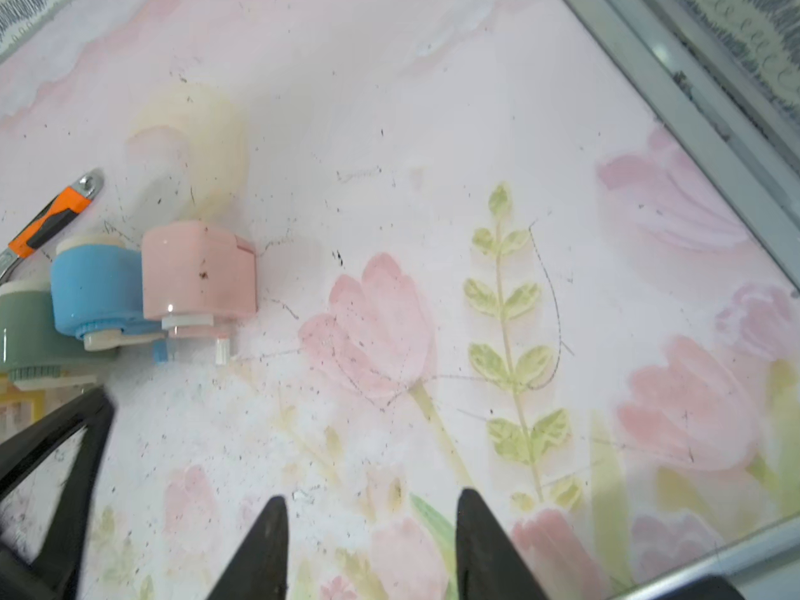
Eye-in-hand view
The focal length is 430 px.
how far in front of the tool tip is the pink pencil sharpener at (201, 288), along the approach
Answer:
approx. 20.0 cm
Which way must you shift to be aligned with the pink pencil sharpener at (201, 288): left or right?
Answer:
left
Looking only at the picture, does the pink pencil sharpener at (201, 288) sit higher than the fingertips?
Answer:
yes
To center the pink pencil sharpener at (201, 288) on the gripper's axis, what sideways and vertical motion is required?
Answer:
left: 11.7 cm / down: 5.4 cm
